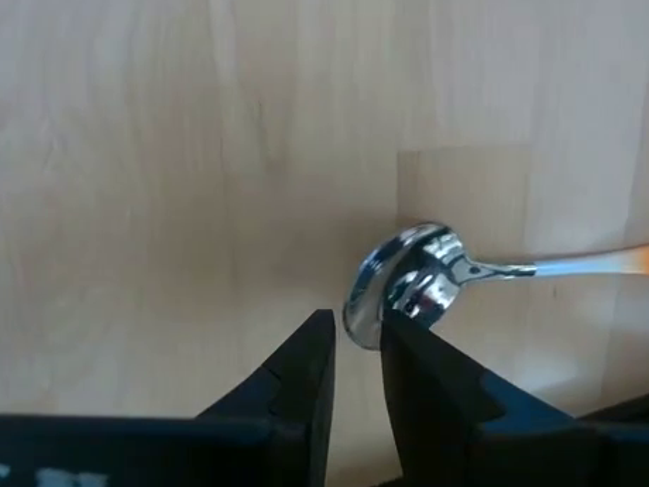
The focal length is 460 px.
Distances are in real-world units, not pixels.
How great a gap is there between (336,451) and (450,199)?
90mm

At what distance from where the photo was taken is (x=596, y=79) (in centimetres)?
15.6

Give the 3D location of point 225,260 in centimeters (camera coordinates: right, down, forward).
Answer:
(-2.7, 0.5, 12.1)

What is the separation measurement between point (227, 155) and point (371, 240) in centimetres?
4.9

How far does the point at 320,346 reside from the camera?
8.4 centimetres

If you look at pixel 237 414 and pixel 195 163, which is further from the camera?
pixel 195 163

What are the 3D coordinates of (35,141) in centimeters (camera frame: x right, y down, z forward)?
(-6.3, -2.2, 9.7)

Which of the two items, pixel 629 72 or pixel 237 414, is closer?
pixel 237 414

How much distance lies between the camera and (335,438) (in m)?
0.15

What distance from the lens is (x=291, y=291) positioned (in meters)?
0.13

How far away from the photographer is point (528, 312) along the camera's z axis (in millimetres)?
169

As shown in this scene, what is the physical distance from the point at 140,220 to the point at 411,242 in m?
0.08

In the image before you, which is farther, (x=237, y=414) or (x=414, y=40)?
(x=414, y=40)

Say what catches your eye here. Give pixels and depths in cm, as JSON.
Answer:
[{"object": "spoon", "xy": [418, 275], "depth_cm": 13.9}]

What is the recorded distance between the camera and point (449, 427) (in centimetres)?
6.5

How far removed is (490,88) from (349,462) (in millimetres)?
129

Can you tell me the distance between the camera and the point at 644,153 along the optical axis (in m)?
0.17

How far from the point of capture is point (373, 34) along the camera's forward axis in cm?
12.2
